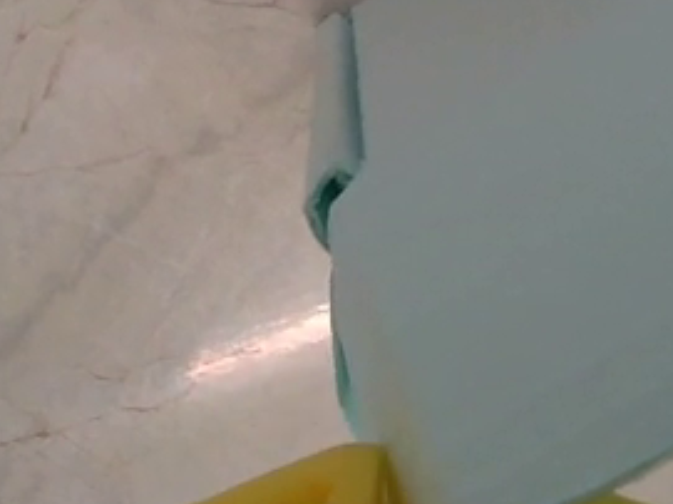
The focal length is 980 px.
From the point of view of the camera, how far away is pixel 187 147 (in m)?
0.20

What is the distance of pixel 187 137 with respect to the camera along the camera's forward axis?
0.20 metres

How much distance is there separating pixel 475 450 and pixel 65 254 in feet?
0.48

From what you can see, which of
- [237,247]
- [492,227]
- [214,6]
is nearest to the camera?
[492,227]

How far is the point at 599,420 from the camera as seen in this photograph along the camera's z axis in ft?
0.25

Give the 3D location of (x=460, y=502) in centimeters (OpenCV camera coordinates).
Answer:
(1.0, 1.9, 7.9)

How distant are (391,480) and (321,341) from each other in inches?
5.17

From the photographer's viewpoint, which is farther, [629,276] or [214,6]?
[214,6]

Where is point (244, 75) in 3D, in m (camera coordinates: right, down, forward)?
(-0.018, -0.035, 0.194)

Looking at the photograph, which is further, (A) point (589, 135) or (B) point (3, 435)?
(B) point (3, 435)

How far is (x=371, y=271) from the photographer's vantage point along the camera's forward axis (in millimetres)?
101

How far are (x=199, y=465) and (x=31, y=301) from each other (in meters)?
0.05

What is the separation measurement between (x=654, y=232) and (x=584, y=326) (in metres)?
0.01

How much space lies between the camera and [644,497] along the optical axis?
9.26 inches

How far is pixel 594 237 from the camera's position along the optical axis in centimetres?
8.9

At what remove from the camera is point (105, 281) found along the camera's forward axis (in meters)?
0.21

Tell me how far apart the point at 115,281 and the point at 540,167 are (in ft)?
0.43

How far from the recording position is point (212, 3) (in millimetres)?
188

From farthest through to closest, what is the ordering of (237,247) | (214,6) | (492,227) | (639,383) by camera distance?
(237,247) > (214,6) > (492,227) > (639,383)

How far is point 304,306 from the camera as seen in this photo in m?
0.21

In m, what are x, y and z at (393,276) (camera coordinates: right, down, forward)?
(0.006, 0.002, 0.099)

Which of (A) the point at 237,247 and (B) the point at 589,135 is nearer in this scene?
(B) the point at 589,135
